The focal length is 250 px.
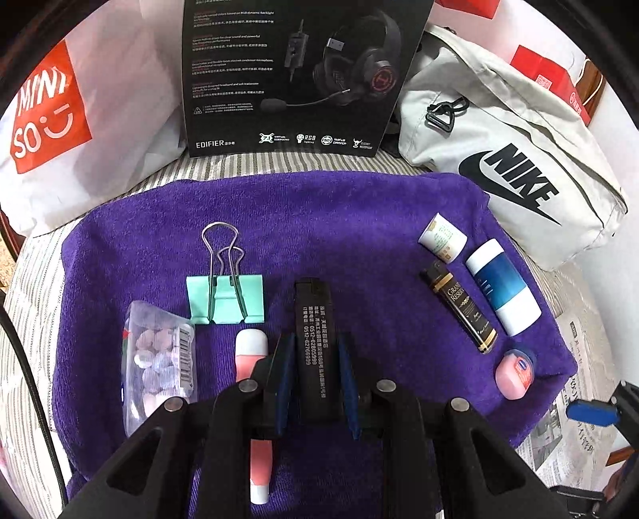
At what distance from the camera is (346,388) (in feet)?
0.289

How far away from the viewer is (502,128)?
0.172 metres

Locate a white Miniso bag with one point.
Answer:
(52, 116)

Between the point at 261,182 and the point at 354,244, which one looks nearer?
the point at 261,182

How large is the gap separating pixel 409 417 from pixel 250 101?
246 mm

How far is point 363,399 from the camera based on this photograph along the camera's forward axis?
0.072 meters

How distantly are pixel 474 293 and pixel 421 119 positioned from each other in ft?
0.630

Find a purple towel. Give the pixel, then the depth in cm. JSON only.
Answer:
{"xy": [320, 224], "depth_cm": 17.3}

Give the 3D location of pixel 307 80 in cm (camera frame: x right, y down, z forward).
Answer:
(-0.7, -17.5, 16.6)

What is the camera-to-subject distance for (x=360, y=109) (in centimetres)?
20.2

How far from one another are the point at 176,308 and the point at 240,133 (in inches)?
6.90

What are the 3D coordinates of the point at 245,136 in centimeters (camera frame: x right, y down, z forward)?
(-6.9, -13.8, 20.6)

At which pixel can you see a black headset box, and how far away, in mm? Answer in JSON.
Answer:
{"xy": [296, 72], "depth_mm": 158}

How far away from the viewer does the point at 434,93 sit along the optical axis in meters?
0.192

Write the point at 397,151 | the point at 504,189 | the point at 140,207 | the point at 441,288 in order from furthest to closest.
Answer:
1. the point at 397,151
2. the point at 504,189
3. the point at 441,288
4. the point at 140,207

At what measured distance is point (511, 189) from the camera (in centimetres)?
19.3

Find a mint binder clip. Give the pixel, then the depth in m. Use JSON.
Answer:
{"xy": [226, 298], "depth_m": 0.121}

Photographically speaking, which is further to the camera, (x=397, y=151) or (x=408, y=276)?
(x=397, y=151)

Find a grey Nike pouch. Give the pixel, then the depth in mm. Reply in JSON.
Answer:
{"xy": [511, 160], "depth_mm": 176}

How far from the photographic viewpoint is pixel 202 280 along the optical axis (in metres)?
0.116

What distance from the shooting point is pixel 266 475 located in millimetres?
82

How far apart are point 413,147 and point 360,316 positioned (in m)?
0.222

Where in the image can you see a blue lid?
(526, 353)
